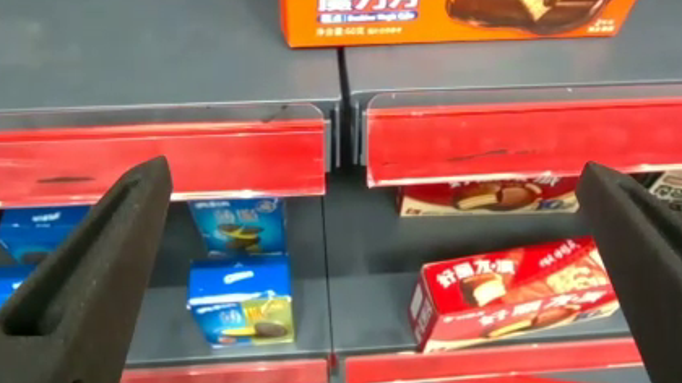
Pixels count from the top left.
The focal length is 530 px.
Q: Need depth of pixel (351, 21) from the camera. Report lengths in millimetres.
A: ~272 millimetres
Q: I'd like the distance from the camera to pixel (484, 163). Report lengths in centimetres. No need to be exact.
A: ~28 centimetres
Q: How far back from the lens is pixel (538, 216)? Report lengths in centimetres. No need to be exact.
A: ~70 centimetres
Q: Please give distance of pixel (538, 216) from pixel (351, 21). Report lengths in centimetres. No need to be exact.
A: ~51 centimetres
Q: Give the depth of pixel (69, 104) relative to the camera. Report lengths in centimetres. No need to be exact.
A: ~26 centimetres
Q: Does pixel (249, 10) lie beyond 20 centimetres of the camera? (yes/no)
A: Yes
